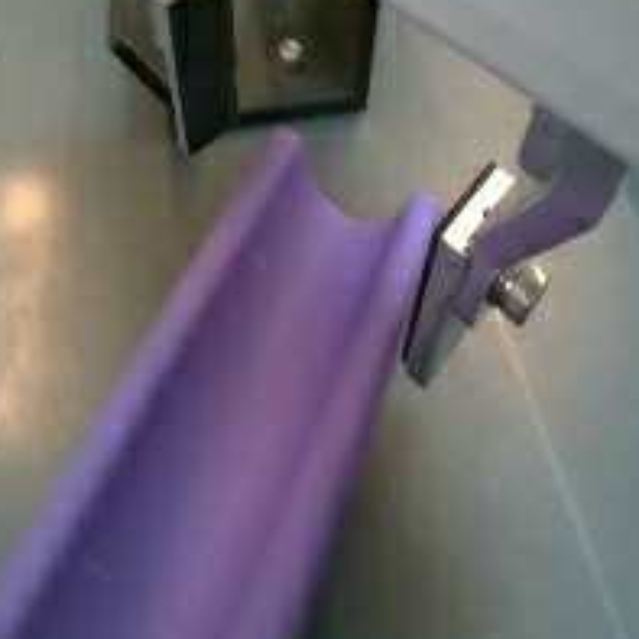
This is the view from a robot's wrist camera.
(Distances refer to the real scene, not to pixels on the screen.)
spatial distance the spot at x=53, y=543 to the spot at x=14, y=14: 0.238 meters.
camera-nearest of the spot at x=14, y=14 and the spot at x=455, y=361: The spot at x=455, y=361.
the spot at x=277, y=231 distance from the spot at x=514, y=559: 0.100 meters.
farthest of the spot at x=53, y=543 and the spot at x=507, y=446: The spot at x=507, y=446.
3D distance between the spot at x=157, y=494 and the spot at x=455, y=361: 0.102 meters.
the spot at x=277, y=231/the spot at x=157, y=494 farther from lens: The spot at x=277, y=231.
